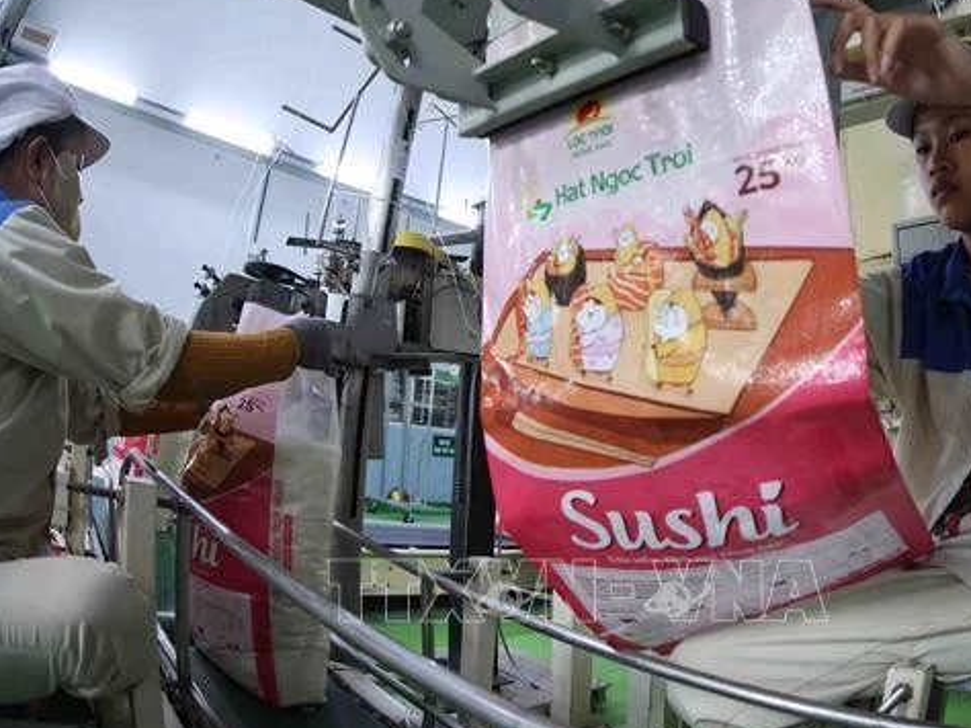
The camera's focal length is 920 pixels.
3D distance between the spot at pixel (257, 417) and the face mask at (64, 197): 0.5 meters
estimated 3D distance, the spot at pixel (920, 407) to the spot at pixel (605, 185): 0.6 meters
farther item, the face mask vs the spot at pixel (789, 179): the face mask
z offset the spot at pixel (257, 417) from the spot at pixel (605, 185): 0.8 meters
distance camera to the spot at pixel (920, 407): 1.2 meters
